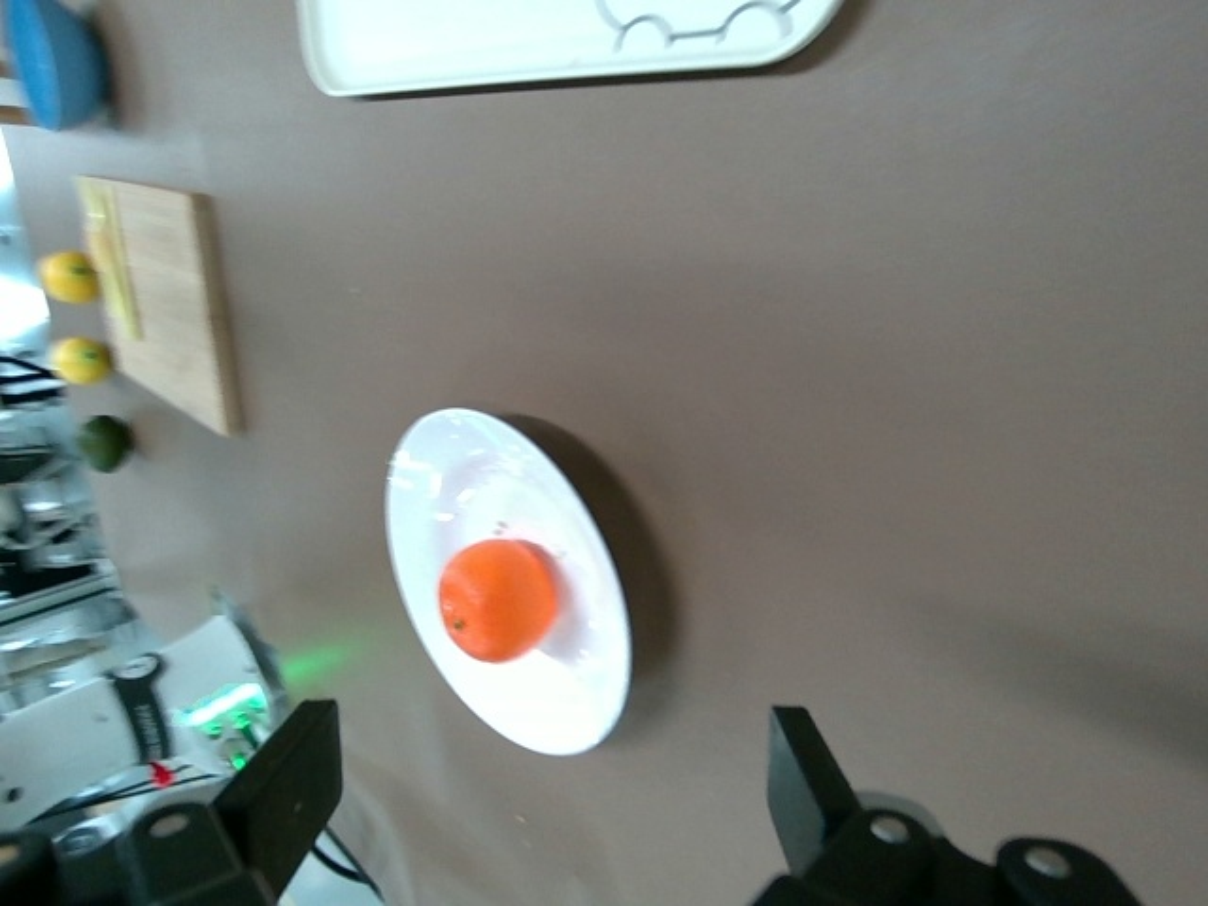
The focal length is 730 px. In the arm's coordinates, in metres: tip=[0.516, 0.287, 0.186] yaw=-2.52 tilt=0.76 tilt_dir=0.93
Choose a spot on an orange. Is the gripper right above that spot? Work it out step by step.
Orange: at (497, 593)
Going straight down, the gripper lands at: (891, 487)
Offset right in the image ≈ -0.199 m
Offset up in the image ≈ -0.101 m
Image right, in the arm's axes = (cos(yaw), sin(yaw)) = (cos(-2.52), sin(-2.52)) = (-0.813, -0.582)
Image up, in the arm's axes = (-sin(yaw), cos(yaw)) = (0.582, -0.813)
Move = offset right * image right + offset up * image up = -0.199 * (-0.813, -0.582) + (-0.101) * (0.582, -0.813) = (0.103, 0.198) m
Goal = tip + move = (0.516, 0.287) + (0.103, 0.198) = (0.619, 0.485) m
Distance to move = sqrt(0.103^2 + 0.198^2) = 0.223 m
Lined up (within 0.02 m)? 0.223 >= 0.02, so no
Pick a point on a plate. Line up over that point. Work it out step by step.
Plate: at (467, 480)
Going straight down, the gripper lands at: (891, 487)
Offset right in the image ≈ -0.270 m
Offset up in the image ≈ -0.059 m
Image right, in the arm's axes = (cos(yaw), sin(yaw)) = (cos(-2.52), sin(-2.52)) = (-0.813, -0.582)
Image up, in the arm's axes = (-sin(yaw), cos(yaw)) = (0.582, -0.813)
Move = offset right * image right + offset up * image up = -0.270 * (-0.813, -0.582) + (-0.059) * (0.582, -0.813) = (0.185, 0.205) m
Goal = tip + move = (0.516, 0.287) + (0.185, 0.205) = (0.701, 0.492) m
Distance to move = sqrt(0.185^2 + 0.205^2) = 0.276 m
Lined up before moving (within 0.02 m)? 0.276 >= 0.02, so no
